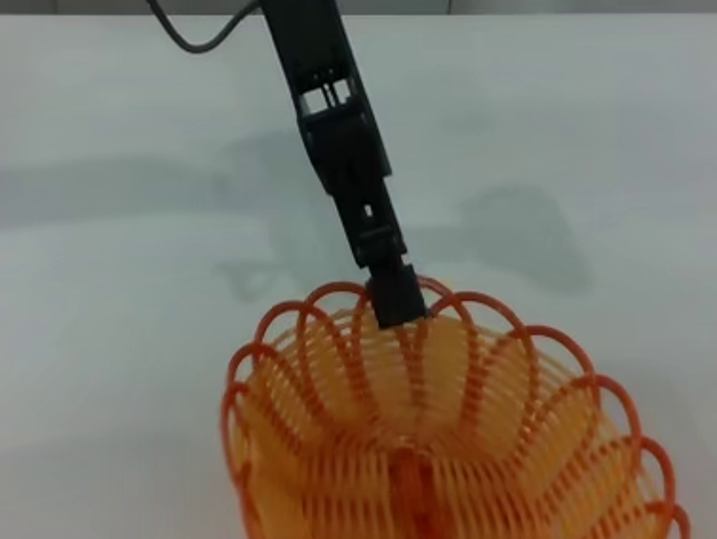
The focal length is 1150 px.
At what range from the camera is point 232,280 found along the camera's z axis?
530mm

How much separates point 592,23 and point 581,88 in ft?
0.40

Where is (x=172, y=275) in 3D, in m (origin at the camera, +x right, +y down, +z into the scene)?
(-0.086, 0.003, 0.529)

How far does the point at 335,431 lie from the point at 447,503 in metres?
0.05

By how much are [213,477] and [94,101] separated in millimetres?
322

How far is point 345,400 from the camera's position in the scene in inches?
16.71

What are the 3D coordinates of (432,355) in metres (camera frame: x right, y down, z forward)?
(0.028, 0.032, 0.435)

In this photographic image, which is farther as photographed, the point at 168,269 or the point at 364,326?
the point at 168,269

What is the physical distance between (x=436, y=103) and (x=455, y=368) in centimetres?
30.9

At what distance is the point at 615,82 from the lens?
75.9 cm

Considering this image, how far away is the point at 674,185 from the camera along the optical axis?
644 mm

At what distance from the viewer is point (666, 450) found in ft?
1.49

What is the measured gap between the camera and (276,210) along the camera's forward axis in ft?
1.93

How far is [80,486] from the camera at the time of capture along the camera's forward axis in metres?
0.41

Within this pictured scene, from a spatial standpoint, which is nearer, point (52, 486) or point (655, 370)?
point (52, 486)

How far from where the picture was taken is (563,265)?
1.854 feet

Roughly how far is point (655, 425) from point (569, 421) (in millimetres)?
72

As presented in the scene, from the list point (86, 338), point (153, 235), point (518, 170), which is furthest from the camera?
point (518, 170)

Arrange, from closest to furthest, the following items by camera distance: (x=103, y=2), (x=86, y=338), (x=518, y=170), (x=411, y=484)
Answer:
(x=411, y=484), (x=86, y=338), (x=518, y=170), (x=103, y=2)

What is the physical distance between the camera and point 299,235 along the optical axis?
0.57 metres

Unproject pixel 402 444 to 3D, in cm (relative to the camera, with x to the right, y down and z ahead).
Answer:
(1.6, 6.4, 41.9)

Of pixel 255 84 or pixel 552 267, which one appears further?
pixel 255 84

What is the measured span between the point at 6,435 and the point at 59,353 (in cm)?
5.2
